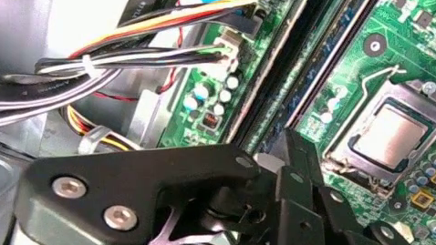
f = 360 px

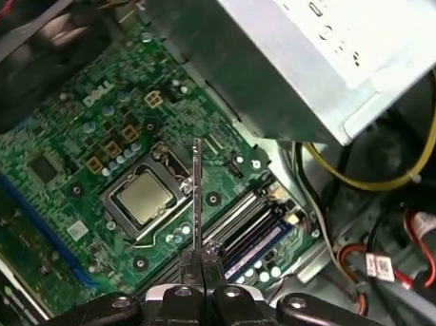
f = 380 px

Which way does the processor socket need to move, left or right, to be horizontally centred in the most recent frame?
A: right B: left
A
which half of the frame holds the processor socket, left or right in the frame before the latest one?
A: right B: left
A
